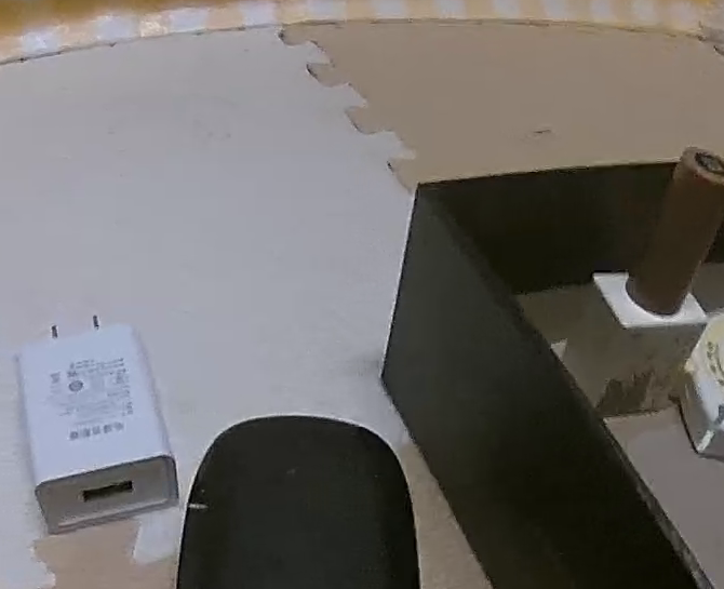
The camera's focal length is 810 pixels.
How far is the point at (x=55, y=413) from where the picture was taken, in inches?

7.5 inches

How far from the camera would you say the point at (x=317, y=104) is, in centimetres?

37.3 centimetres

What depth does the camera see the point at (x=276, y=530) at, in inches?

6.1 inches

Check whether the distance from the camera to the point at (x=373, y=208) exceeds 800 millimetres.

no

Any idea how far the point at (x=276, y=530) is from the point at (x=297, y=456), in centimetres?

1.9 centimetres

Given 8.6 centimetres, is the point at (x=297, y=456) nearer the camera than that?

no

